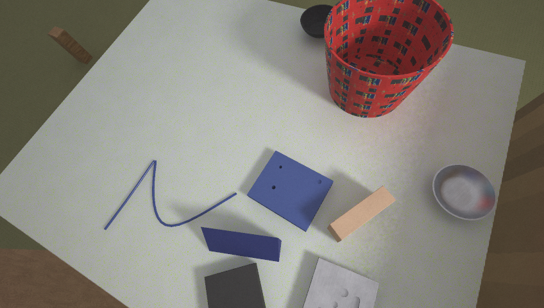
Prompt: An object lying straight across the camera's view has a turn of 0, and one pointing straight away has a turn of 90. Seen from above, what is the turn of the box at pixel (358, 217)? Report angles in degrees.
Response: 34

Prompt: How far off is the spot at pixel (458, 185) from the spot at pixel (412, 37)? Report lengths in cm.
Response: 35

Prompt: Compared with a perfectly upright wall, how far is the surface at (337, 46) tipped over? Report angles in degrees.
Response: 8

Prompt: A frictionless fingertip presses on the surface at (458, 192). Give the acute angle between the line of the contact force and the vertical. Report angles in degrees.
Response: 0

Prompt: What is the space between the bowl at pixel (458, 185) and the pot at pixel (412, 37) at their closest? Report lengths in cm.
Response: 17

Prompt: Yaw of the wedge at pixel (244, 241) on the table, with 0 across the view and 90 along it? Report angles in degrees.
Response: 8

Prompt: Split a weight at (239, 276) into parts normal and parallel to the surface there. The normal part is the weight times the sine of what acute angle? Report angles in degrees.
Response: 90

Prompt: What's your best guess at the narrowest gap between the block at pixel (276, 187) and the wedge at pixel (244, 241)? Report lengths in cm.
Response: 4

